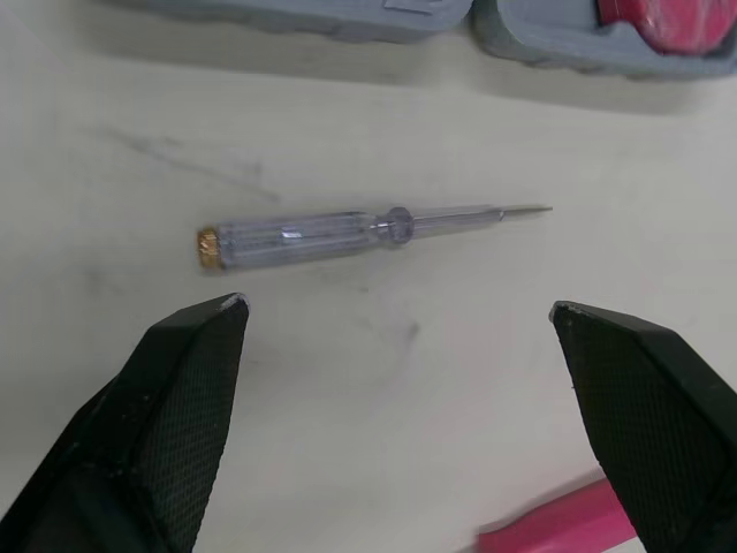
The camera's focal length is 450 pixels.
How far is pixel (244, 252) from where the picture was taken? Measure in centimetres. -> 14.0
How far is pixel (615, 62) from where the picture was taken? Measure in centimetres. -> 15.8
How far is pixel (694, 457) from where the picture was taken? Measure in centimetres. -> 6.0
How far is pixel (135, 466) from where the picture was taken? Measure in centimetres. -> 5.5
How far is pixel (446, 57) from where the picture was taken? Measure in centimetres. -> 14.9
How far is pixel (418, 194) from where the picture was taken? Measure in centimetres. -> 15.4
